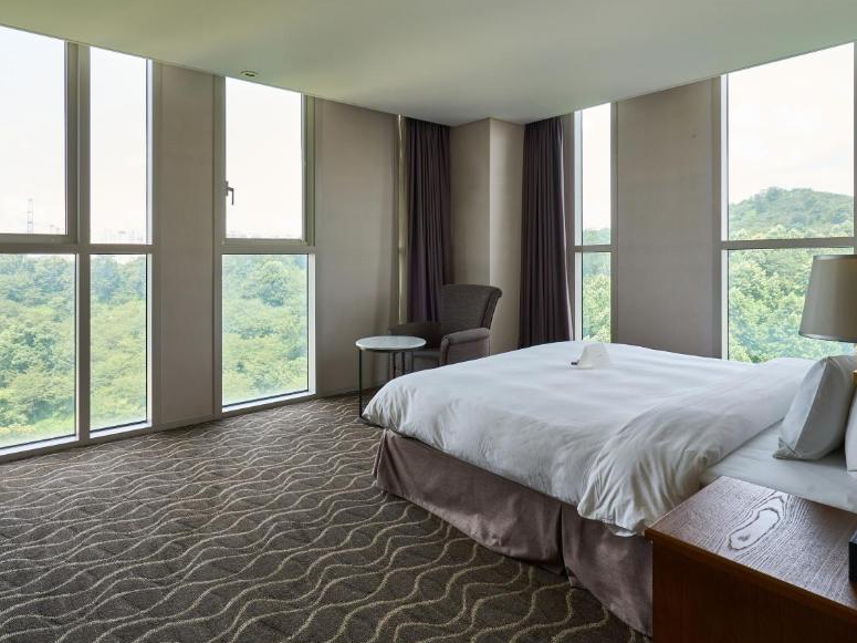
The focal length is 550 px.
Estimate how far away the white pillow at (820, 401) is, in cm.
172.2
